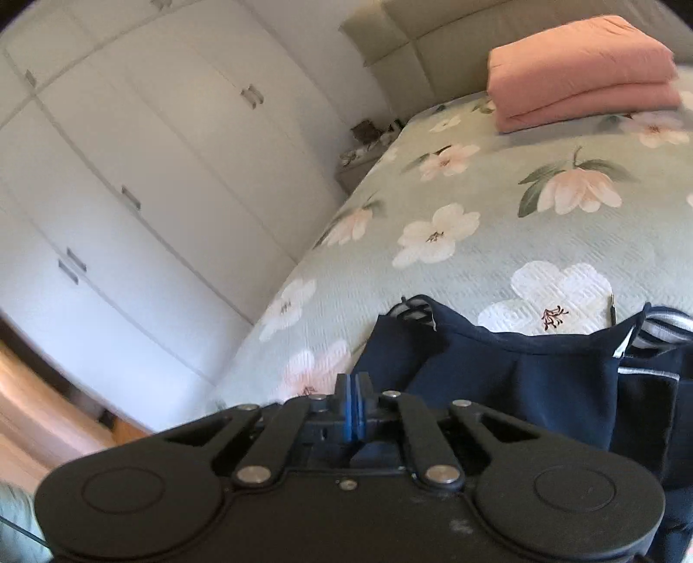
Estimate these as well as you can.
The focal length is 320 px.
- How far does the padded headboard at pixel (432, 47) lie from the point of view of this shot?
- Approximately 103.9 centimeters
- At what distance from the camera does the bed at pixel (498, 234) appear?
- Approximately 53.6 centimeters
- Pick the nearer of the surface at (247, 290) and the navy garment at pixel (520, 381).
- The navy garment at pixel (520, 381)
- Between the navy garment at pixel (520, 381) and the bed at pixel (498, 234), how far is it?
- Approximately 32.0 centimeters
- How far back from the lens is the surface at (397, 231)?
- Approximately 75.2 centimeters
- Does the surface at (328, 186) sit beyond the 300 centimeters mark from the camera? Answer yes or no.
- No
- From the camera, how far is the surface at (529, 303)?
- Approximately 40.4 centimeters
